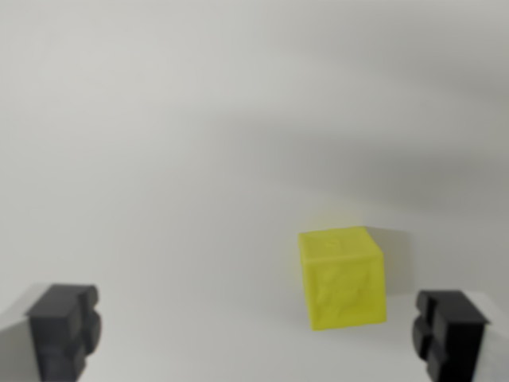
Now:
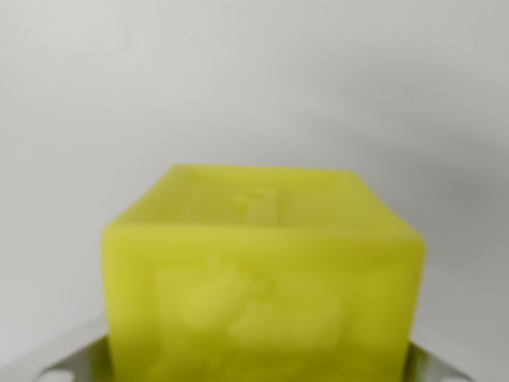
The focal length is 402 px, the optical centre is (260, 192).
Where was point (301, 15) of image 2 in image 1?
[364, 132]
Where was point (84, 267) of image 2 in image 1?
out of view
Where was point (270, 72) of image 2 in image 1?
[336, 195]
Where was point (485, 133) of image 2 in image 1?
out of view
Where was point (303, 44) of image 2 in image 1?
[369, 160]
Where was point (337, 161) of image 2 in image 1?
[423, 272]
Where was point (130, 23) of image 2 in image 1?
[182, 171]
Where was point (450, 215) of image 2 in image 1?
out of view
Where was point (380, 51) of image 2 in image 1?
[456, 153]
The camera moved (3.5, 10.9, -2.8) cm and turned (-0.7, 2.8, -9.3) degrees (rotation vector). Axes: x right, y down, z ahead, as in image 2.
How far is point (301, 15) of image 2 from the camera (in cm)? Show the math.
Match in image 1: (364, 132)
Lens distortion: small
Without the rotation = (364, 132) rotated by (0.7, -2.8, 9.3) degrees = (352, 144)
Parallax in y = 144 - 15 = 129 px
Pixels from centre = 144 - 192 = -48 px
Depth = (focal length * move down - pixels from centre * move ahead) / parallax = (402 * 10.9 - (-48) * (-2.8)) / 129 = (4381.8 - 134.4) / 129 = 4247.4 / 129 = 32.9 cm
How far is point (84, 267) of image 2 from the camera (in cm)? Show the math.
Match in image 1: out of view, so can't triangulate
Depth ≈ 39.7 cm
